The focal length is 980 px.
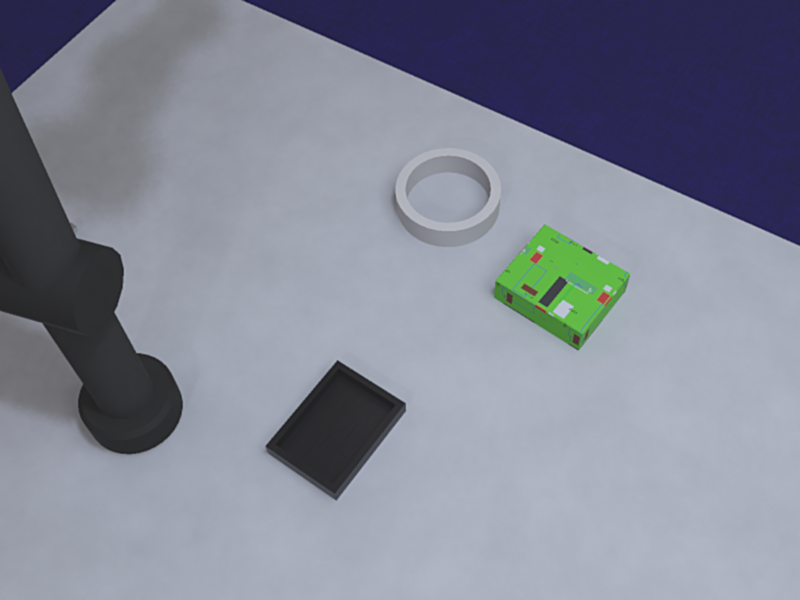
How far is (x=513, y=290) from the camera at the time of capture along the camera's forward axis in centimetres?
80.7

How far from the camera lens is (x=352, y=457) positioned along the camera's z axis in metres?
0.761

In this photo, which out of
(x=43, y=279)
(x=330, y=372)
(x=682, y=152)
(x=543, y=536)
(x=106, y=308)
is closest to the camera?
(x=43, y=279)

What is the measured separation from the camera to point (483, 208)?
858 mm

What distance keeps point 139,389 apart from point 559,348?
1.104 feet

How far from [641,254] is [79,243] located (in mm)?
478

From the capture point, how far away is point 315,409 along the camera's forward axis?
0.784 metres

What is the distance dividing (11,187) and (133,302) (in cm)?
32.8

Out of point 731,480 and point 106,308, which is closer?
point 106,308

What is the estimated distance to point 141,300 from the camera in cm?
84.8

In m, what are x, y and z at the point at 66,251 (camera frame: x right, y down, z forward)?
(-0.200, -0.029, 0.587)

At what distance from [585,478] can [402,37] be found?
1.357 metres

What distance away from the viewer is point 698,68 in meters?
1.857

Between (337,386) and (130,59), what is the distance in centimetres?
44.3

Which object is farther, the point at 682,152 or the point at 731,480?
the point at 682,152

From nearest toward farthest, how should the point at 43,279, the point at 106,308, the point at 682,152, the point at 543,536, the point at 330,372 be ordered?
the point at 43,279 → the point at 106,308 → the point at 543,536 → the point at 330,372 → the point at 682,152

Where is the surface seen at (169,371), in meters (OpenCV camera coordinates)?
(-0.182, 0.057, 0.774)

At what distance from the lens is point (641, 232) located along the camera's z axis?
34.16 inches

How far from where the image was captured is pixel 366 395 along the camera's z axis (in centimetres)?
78.9

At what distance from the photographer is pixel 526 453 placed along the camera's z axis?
76.1cm

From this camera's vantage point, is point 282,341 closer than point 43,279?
No

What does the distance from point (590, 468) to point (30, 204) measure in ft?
1.469

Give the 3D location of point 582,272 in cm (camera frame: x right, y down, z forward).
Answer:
(15.2, -2.3, 81.4)
